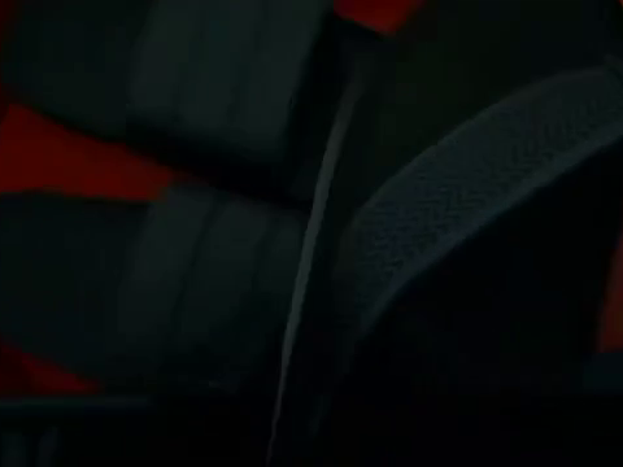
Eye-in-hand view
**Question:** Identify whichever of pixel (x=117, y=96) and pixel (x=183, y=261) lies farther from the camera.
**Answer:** pixel (x=117, y=96)

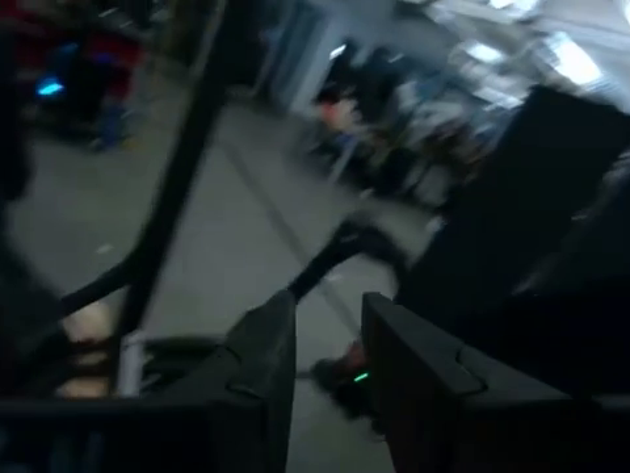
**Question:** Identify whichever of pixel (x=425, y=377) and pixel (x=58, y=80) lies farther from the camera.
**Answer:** pixel (x=58, y=80)

